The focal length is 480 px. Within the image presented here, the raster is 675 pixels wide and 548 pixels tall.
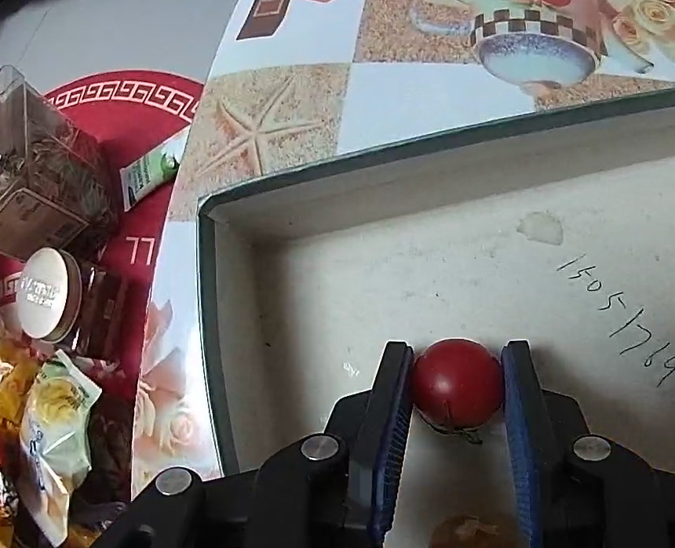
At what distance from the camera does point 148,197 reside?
414 mm

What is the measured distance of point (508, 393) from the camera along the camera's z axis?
10.0 cm

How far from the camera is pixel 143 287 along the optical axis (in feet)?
1.28

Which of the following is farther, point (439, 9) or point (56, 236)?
point (56, 236)

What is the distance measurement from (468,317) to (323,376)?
0.146 feet

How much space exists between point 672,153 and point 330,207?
10.9 centimetres

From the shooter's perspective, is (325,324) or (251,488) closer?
(251,488)

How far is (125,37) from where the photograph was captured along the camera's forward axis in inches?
40.57

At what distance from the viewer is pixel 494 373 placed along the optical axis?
108mm

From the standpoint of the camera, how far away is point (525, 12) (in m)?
0.15

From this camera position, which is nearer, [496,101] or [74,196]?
[496,101]

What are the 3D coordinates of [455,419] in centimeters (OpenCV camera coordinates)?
(2.6, 3.5, 10.8)

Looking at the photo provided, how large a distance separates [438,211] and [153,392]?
4.42 inches

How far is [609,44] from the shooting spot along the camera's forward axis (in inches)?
5.66

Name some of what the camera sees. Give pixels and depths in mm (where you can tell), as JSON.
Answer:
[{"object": "red cherry tomato", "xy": [457, 382], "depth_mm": 106}, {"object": "white tray", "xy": [311, 197], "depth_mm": 129}, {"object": "jar", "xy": [6, 167]}]

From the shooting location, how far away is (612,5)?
0.483 ft

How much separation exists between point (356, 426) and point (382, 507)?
0.070 feet

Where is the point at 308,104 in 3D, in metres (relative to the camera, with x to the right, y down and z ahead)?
(-0.012, -0.060, 0.166)
